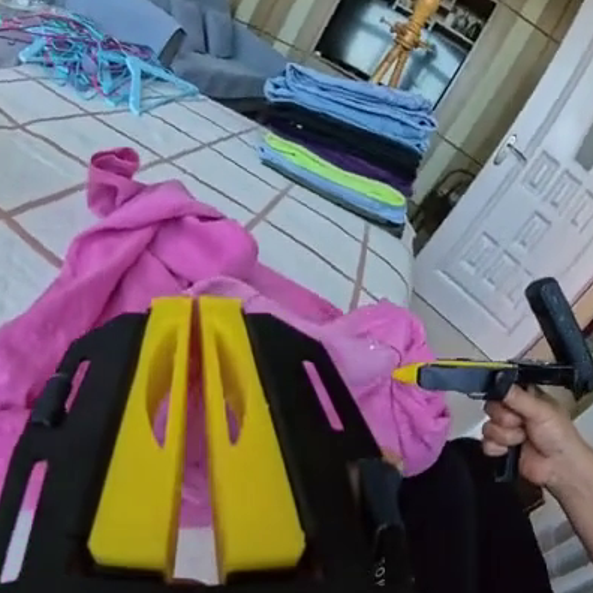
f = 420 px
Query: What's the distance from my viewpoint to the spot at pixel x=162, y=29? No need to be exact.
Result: 2.1 m, roughly.
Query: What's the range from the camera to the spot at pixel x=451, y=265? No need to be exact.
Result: 3.0 m.
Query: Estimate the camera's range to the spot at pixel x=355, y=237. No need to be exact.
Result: It's about 1.0 m away.
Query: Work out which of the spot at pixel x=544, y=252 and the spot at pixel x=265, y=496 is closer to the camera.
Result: Should be the spot at pixel x=265, y=496.
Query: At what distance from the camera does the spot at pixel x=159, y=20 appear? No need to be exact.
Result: 2.0 m.
